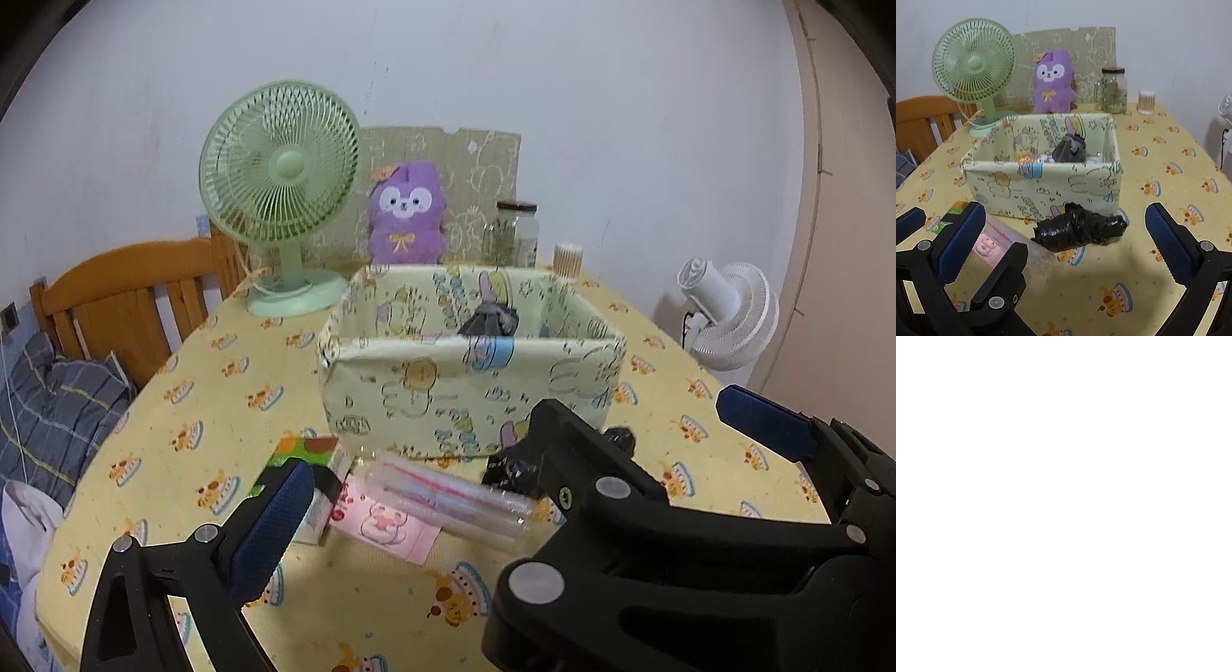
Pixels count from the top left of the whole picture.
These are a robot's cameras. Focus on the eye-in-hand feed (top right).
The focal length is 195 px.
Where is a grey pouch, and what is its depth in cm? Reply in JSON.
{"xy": [1068, 151], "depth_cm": 30.0}
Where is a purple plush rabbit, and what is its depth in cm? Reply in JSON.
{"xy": [1054, 81], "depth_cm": 56.5}
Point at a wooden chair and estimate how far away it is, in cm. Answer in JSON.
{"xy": [912, 122], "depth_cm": 75.4}
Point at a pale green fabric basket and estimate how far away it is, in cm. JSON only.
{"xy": [1041, 182], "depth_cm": 21.1}
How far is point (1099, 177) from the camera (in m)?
0.195
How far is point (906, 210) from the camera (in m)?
0.266
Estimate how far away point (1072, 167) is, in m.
0.195
